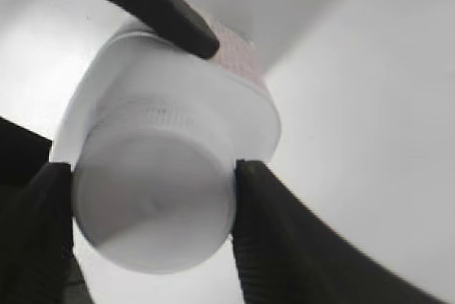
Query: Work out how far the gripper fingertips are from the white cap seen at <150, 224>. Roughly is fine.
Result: The white cap seen at <150, 224> sits 1 cm from the gripper's fingertips.
